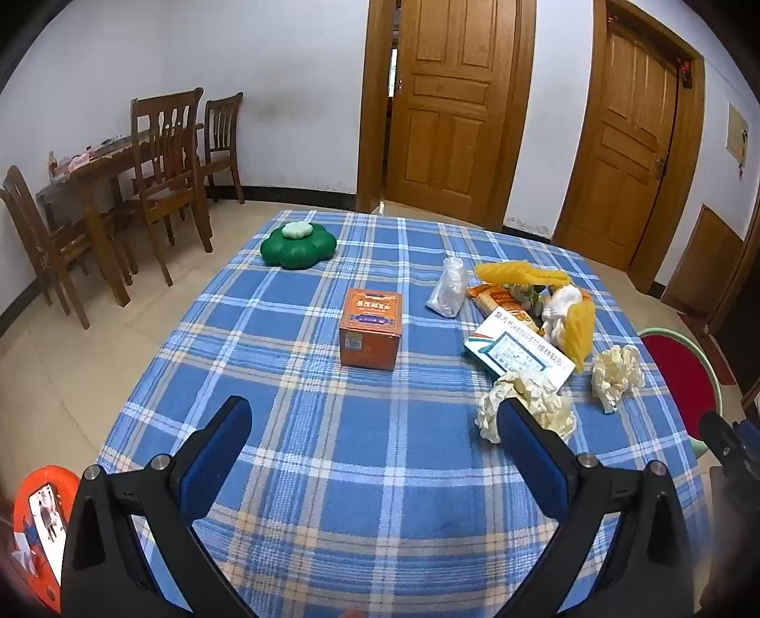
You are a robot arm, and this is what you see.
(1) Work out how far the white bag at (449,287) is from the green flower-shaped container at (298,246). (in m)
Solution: I'd say 0.18m.
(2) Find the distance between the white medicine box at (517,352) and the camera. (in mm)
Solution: About 217mm from the camera.
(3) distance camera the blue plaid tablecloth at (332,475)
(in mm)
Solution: Its depth is about 163mm.
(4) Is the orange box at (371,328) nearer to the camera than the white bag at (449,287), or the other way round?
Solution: That would be the orange box.
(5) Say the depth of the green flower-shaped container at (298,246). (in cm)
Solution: 33cm from the camera.
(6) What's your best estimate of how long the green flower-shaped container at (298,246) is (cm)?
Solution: Somewhere around 10cm.
